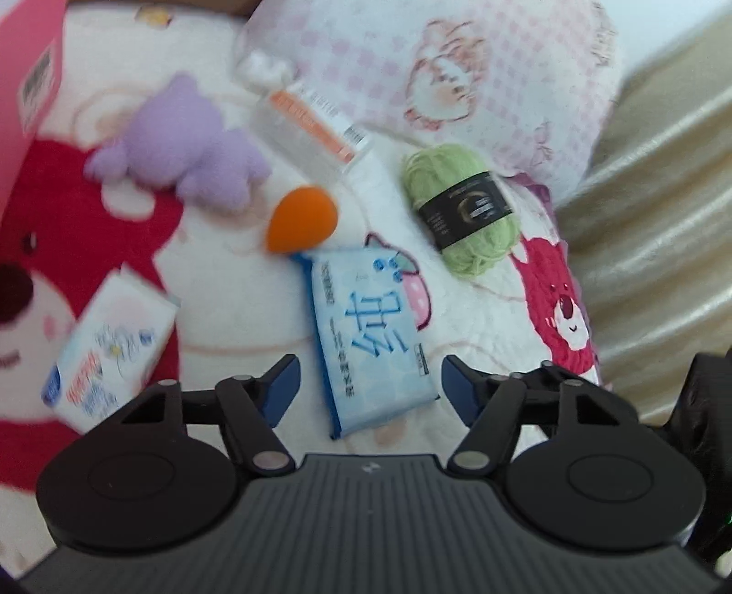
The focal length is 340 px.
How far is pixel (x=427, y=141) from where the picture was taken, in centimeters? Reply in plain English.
The z-distance from the camera to pixel (x=427, y=141) is 32.0 centimeters.

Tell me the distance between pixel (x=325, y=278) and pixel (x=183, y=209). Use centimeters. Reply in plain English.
The real-world distance between pixel (x=325, y=278) and pixel (x=183, y=209) is approximately 9.2 centimeters.

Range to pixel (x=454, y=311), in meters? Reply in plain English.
In camera coordinates, pixel (x=454, y=311) has a depth of 0.260 meters.

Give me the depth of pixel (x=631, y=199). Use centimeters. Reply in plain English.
The camera is separated from pixel (x=631, y=199) by 57.0 centimeters.

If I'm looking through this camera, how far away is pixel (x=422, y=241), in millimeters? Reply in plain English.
The camera sees pixel (x=422, y=241) at a depth of 268 millimeters.

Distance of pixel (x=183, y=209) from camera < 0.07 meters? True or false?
False

